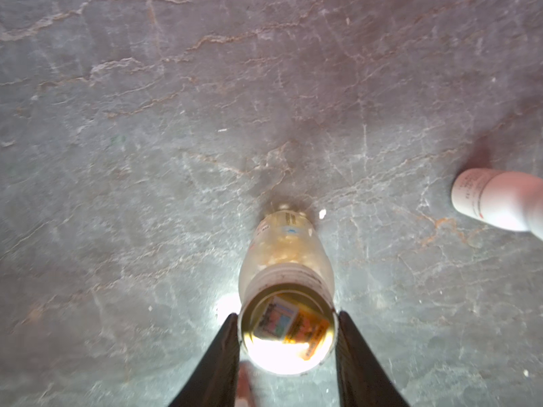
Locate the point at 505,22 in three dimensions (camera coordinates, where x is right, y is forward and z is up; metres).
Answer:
(0.159, 0.144, 0.115)

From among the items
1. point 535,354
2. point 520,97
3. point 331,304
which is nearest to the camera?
point 331,304

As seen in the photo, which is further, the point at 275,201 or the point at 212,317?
the point at 212,317

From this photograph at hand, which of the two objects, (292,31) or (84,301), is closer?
(292,31)

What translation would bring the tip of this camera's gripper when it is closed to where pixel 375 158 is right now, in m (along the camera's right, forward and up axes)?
(0.075, 0.075, 0.081)

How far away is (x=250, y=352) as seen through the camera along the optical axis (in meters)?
0.09

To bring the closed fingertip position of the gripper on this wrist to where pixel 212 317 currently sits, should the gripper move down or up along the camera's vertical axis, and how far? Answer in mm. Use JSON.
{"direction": "down", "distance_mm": 47}

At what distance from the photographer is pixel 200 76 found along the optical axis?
0.17 meters

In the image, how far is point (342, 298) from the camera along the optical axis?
0.645 feet

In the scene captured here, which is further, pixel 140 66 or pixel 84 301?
pixel 84 301

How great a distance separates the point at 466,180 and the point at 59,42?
0.31 metres

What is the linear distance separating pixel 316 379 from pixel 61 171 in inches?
10.88

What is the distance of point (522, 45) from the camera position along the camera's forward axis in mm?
146

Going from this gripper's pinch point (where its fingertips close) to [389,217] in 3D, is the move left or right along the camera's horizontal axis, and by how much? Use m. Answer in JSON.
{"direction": "right", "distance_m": 0.090}

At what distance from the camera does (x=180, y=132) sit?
17.8 centimetres

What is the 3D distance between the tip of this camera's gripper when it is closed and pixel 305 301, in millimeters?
19

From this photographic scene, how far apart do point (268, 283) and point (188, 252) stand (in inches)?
5.14

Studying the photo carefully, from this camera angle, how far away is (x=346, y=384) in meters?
0.08

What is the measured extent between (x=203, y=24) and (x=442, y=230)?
23.2cm

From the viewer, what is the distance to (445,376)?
8.07 inches

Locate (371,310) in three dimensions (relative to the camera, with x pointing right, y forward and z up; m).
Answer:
(0.088, 0.197, -0.087)

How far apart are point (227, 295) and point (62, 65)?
8.20 inches

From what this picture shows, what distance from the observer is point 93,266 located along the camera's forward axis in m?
0.21

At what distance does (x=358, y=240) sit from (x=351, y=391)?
12.2 cm

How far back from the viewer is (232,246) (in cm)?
19.4

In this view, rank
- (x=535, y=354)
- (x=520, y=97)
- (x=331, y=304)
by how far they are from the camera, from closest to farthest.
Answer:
1. (x=331, y=304)
2. (x=520, y=97)
3. (x=535, y=354)

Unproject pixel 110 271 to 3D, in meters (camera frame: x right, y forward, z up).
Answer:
(-0.139, 0.208, -0.055)
